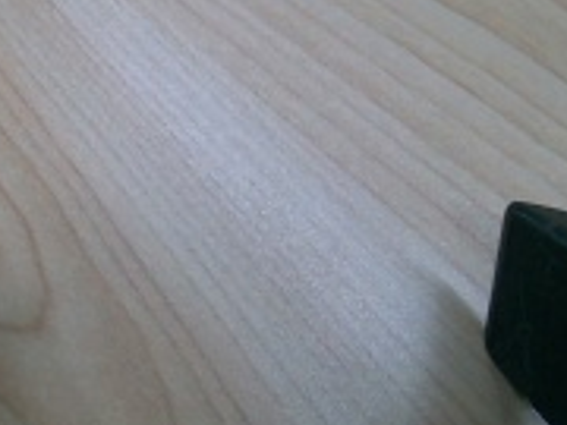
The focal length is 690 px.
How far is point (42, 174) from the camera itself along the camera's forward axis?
0.110m

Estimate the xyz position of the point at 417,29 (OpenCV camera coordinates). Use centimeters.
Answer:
(2.5, -3.5, 13.7)

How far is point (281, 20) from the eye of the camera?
0.439 ft

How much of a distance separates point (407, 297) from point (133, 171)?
4.8 cm

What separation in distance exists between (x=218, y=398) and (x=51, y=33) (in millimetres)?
75

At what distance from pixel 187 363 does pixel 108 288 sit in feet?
0.055

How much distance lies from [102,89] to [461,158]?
64 millimetres

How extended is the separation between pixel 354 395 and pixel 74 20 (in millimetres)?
84

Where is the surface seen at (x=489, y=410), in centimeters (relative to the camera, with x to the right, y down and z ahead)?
(2.9, 2.8, 10.5)

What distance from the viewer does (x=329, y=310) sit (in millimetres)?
108

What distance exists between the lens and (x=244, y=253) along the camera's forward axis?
110 mm

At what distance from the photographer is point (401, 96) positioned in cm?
12.9

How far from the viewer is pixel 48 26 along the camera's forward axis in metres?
0.125

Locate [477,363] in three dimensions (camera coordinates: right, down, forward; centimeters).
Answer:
(2.8, 2.2, 10.8)

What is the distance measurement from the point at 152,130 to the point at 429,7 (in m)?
0.062

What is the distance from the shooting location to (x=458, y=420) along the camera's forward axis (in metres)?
0.103

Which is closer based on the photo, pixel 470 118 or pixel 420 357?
pixel 420 357

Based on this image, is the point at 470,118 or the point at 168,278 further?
the point at 470,118

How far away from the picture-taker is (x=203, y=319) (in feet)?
0.339

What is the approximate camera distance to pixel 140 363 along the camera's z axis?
0.324 ft
